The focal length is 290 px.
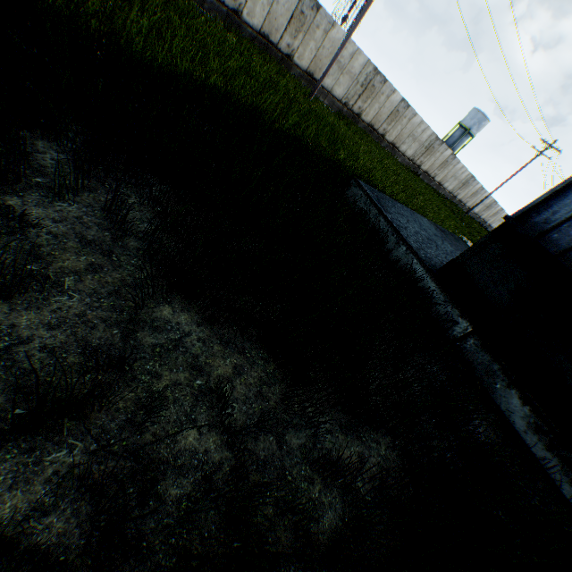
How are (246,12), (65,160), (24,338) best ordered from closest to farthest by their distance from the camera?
(24,338) < (65,160) < (246,12)

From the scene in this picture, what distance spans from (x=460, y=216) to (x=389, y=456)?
31070 millimetres

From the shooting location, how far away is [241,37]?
1434 centimetres

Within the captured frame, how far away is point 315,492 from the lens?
217 centimetres

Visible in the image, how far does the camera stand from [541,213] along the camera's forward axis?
490 cm

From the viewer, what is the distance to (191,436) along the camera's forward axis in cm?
191

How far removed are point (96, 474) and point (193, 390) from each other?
712 millimetres

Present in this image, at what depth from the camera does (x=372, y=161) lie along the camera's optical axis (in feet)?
45.5

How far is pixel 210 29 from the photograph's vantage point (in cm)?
1064

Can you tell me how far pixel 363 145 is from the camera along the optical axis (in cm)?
1531

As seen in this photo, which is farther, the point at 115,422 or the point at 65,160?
the point at 65,160

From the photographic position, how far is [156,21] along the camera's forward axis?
6141mm

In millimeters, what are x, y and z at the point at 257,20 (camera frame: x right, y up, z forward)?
(-1492, 14091, 15156)

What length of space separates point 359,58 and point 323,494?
77.8 ft

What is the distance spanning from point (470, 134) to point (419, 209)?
185 ft

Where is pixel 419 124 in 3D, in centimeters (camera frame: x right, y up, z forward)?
(1169, 1412, 2503)

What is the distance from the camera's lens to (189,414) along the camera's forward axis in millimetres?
1991

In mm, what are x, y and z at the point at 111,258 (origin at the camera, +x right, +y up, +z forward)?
(-1472, 230, 2410)

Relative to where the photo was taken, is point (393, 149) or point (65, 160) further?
point (393, 149)

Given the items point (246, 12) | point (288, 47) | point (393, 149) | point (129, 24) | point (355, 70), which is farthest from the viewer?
point (393, 149)

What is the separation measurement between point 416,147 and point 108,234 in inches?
1220

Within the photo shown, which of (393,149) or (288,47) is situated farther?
(393,149)

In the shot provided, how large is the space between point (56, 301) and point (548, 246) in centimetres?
660
